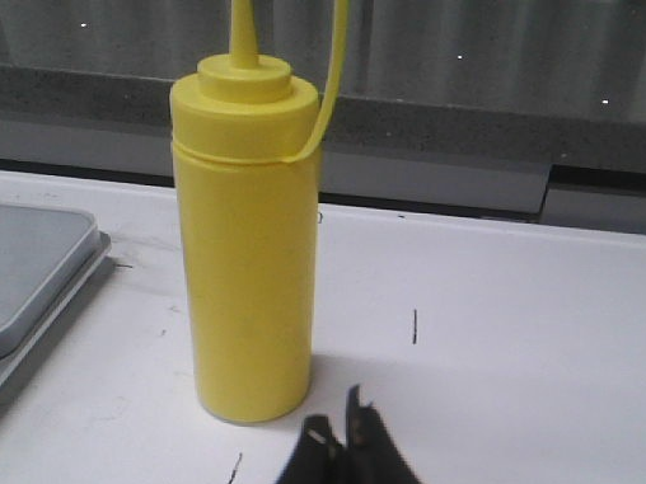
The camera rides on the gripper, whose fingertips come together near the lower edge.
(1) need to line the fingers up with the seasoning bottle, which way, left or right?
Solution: Left
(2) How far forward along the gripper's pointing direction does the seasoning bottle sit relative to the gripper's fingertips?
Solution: Around 0.153 metres
